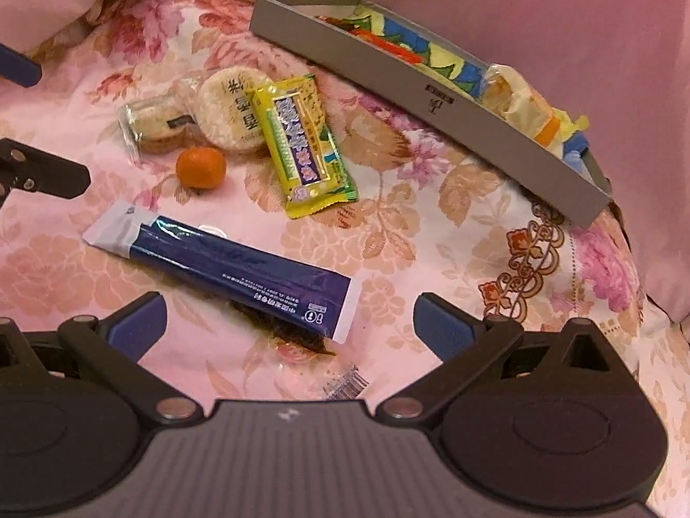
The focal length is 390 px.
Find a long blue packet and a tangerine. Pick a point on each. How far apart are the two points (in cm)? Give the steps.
Long blue packet: at (225, 266), depth ≈ 21.2 cm
Tangerine: at (201, 168), depth ≈ 25.6 cm
Offset in the image plane ≈ 6.4 cm
Depth offset = 25.6 − 21.2 = 4.4 cm
Distance = √(offset in the image plane² + depth offset²) = √(6.4² + 4.4²) = 7.8 cm
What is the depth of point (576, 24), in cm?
36.4
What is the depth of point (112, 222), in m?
0.231
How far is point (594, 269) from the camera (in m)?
0.228
